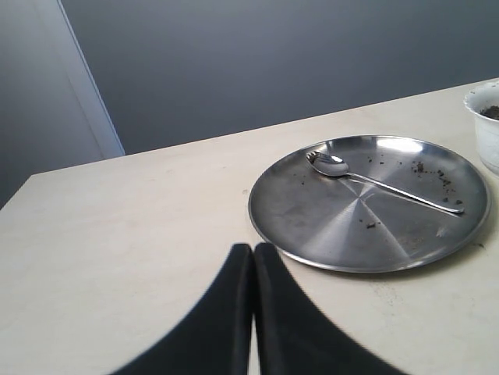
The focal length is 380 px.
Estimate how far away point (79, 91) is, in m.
1.04
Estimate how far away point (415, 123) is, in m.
0.64
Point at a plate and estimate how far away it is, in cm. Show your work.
Position in the image: (327, 227)
Endpoints: (248, 204), (489, 204)
Apparent size = 489 - 248 = 241 px
Real size ≈ 26.3 cm
Depth = focal length · real size / apparent size = 380 · 26.3 / 241 = 41.5 cm
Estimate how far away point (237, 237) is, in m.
0.46
